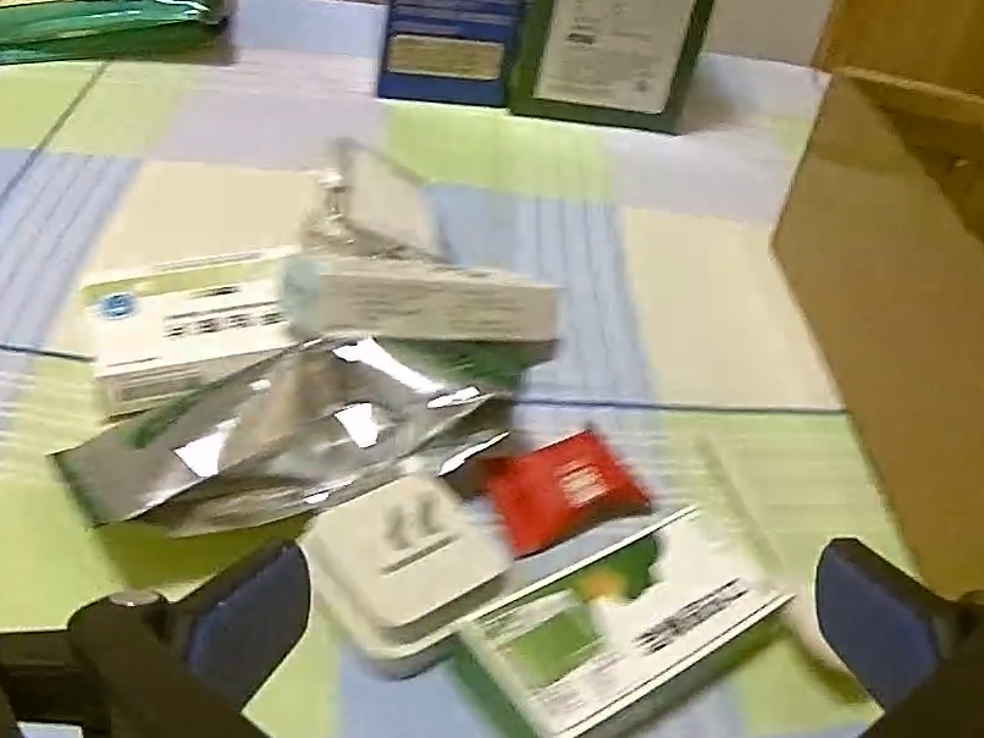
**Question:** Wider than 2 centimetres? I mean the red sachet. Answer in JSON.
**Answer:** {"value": true}

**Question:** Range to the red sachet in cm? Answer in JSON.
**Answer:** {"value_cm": 35.7}

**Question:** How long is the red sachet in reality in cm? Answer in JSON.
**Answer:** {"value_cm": 5.4}

